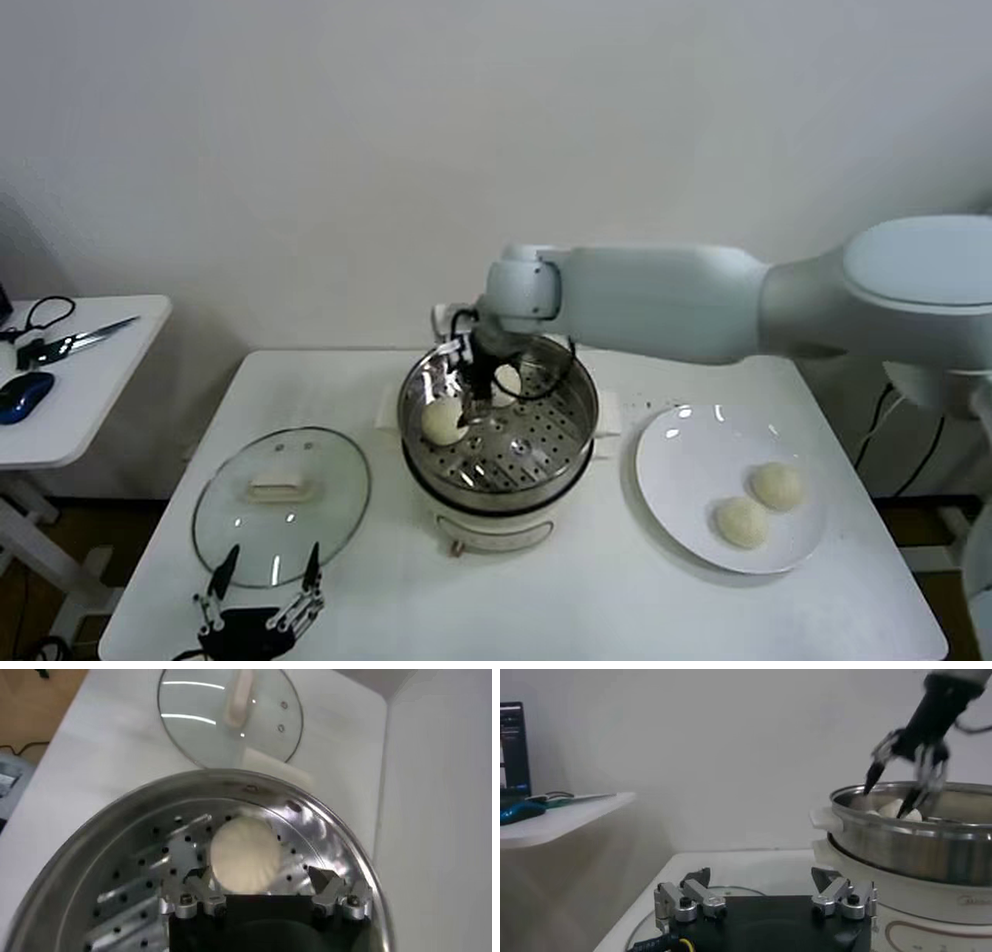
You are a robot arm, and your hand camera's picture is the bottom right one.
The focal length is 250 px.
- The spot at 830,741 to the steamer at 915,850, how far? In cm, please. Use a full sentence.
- Between the spot at 830,741 and the steamer at 915,850, the distance is 45 centimeters.
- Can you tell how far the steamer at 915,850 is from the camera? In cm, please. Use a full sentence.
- The estimated depth of the steamer at 915,850 from the camera is 30 centimeters.
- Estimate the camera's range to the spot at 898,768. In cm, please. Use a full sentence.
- Looking through the camera, the spot at 898,768 is about 68 centimeters away.
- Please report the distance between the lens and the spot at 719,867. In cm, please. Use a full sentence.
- From the viewpoint of this photo, the spot at 719,867 is 68 centimeters away.
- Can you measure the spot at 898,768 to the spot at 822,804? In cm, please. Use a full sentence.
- The direct distance between the spot at 898,768 and the spot at 822,804 works out to 22 centimeters.
